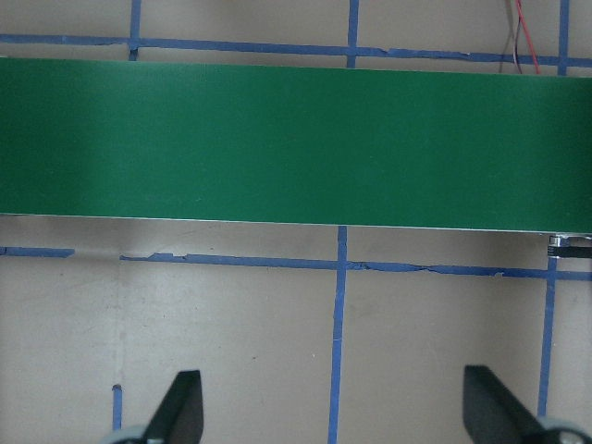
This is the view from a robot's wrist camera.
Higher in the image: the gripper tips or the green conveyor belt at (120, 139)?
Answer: The green conveyor belt at (120, 139).
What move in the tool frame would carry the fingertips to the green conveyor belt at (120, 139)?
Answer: Left by 18.3 cm, up by 10.9 cm and forward by 26.6 cm.
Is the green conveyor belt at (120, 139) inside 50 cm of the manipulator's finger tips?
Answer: Yes.
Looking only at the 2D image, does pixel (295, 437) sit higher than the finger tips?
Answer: No.
